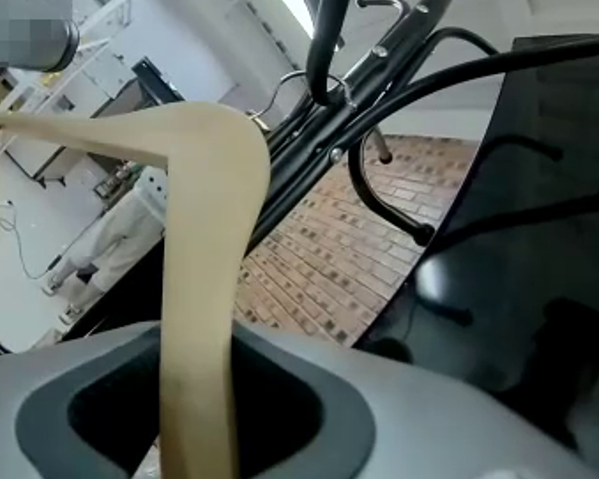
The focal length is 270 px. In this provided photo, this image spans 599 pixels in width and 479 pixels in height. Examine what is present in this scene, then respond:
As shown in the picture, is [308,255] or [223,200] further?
[308,255]

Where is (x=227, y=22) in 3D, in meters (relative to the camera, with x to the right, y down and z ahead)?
(-0.461, -1.737, 1.657)

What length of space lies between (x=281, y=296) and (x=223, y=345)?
1.221m

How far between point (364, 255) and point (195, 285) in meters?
1.179

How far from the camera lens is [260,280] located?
142.3cm

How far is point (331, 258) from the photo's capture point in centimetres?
129.5

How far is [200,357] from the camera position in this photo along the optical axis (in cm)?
8.8

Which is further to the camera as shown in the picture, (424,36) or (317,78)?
(424,36)

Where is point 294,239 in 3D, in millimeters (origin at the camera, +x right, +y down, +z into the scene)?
(-27, 1, 1490)

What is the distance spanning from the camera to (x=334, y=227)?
1406 mm

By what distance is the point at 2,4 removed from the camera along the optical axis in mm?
25

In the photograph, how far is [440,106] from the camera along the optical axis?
1.519 metres

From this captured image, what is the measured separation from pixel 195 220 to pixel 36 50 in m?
0.084

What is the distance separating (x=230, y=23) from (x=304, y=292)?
2065mm

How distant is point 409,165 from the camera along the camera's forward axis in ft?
4.547

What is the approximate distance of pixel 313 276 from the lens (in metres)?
1.280

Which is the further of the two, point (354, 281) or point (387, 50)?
point (354, 281)

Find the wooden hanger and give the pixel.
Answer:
[205,260]
